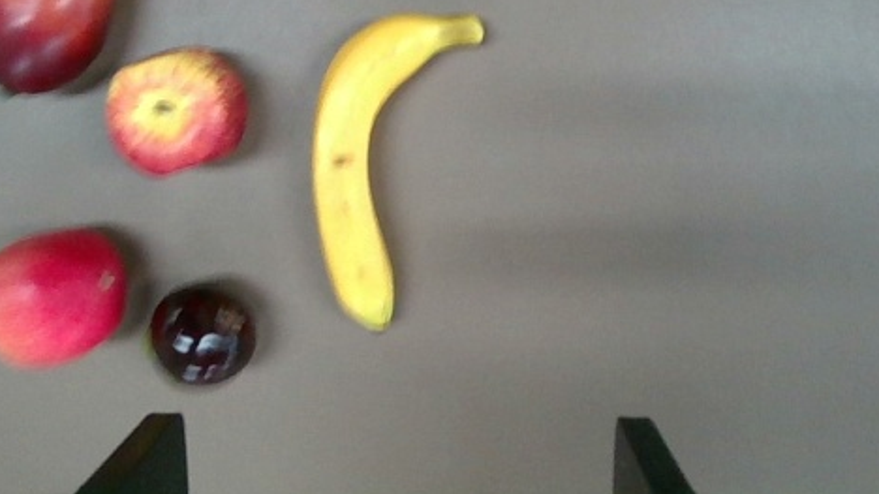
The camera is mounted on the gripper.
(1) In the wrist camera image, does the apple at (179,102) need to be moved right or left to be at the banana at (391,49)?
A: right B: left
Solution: A
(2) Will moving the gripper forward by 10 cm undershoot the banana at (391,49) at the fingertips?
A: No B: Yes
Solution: B
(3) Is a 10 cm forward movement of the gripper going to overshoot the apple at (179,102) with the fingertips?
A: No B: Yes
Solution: A
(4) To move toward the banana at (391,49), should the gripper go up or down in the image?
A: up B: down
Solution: A
